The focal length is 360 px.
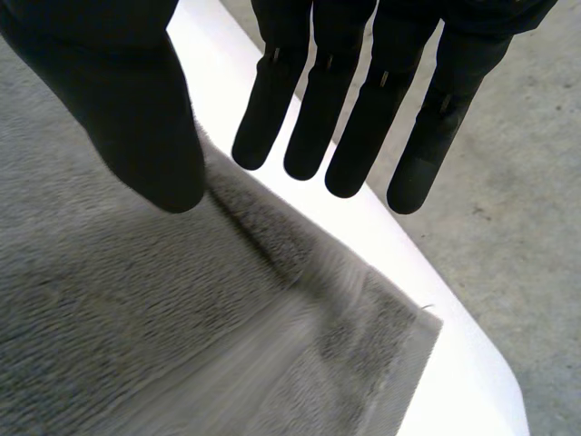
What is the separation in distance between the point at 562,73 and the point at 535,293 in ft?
0.959

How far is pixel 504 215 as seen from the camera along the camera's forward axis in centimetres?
49.7

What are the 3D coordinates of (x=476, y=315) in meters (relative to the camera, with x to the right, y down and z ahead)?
(0.288, 0.153, 0.541)

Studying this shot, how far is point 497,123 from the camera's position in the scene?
18.87 inches

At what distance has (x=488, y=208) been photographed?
0.505 m

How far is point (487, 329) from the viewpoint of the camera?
0.536 metres

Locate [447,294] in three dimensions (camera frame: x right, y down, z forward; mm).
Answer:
(238, 119, 530)

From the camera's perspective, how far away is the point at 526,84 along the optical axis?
456 mm

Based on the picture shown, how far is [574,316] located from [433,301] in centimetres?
19.3

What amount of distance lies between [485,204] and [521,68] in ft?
0.597

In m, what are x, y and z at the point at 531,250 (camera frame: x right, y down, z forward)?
(0.337, 0.049, 0.489)

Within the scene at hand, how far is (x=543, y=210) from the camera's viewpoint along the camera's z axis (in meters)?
0.474

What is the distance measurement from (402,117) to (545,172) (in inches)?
7.95

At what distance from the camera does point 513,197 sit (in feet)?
1.600

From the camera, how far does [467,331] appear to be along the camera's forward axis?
0.502m

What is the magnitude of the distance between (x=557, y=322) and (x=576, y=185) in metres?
0.190

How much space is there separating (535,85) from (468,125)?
0.285ft

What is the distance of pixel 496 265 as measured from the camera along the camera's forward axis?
51.4cm
